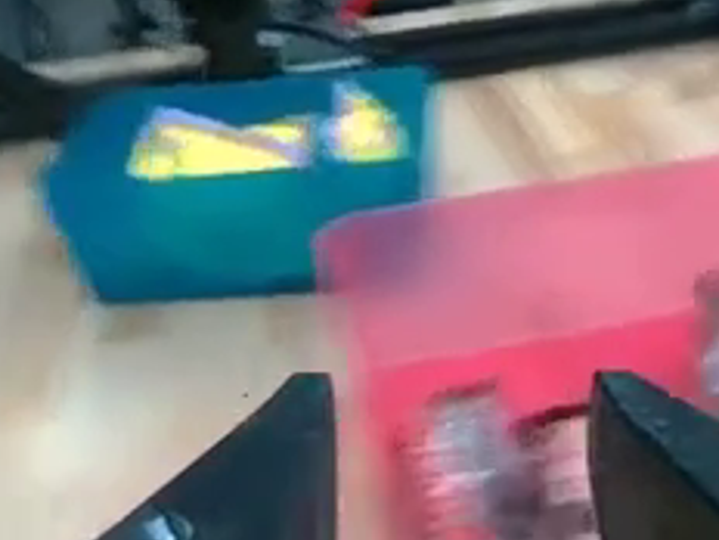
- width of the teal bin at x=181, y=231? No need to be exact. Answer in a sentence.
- Edge to edge, the teal bin at x=181, y=231 spans 17 cm.
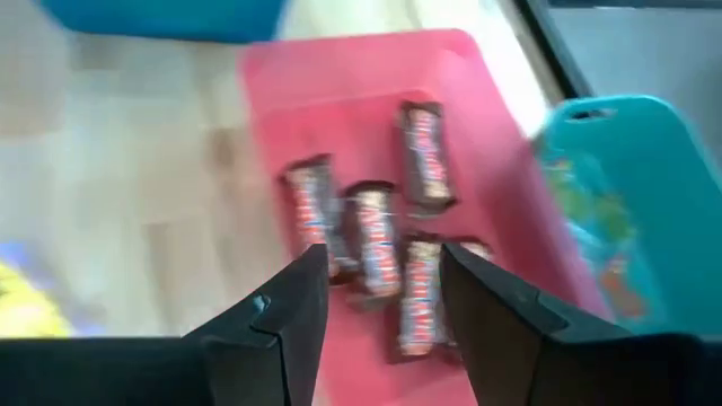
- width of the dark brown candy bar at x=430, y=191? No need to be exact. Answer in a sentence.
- Edge to edge, the dark brown candy bar at x=430, y=191 spans 3 cm.
